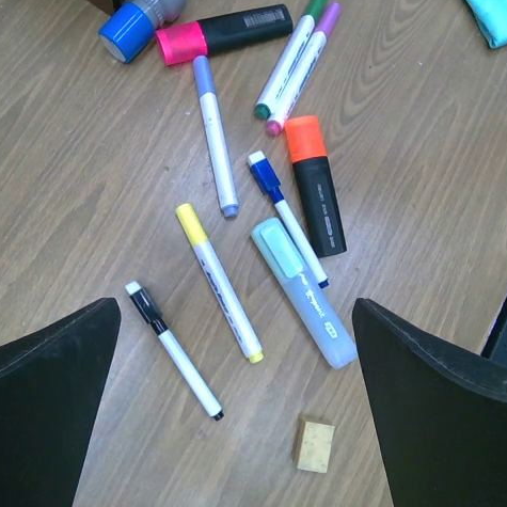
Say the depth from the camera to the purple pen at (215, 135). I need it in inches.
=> around 12.1 inches
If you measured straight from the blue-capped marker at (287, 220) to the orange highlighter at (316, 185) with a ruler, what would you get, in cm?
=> around 3.3 centimeters
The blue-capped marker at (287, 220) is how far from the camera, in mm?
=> around 308 millimeters
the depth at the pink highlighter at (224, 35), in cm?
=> around 31.1 centimeters
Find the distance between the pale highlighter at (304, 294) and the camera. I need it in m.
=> around 0.297 meters
